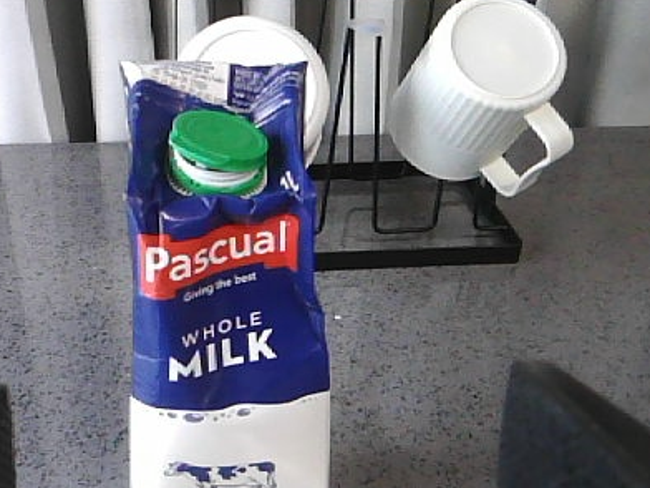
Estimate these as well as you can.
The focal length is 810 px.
The distance between the lens and the cup at pixel column 481, row 83 is 44.4 cm.
To grasp the cup at pixel column 481, row 83, the gripper must open about 9.8 cm.
